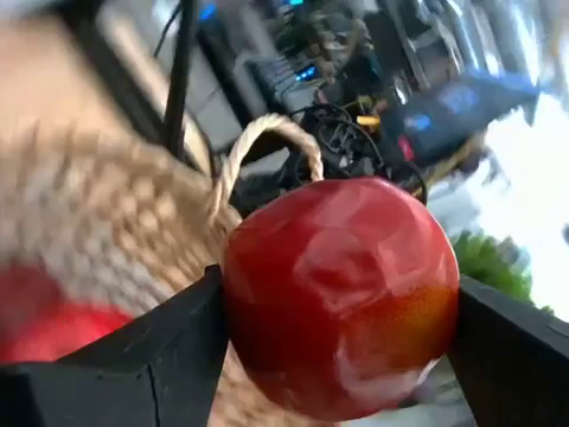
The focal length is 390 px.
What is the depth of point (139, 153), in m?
0.245
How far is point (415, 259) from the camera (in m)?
0.086
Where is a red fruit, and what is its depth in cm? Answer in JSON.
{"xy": [341, 271], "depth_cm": 8.2}
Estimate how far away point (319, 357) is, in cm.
8.2
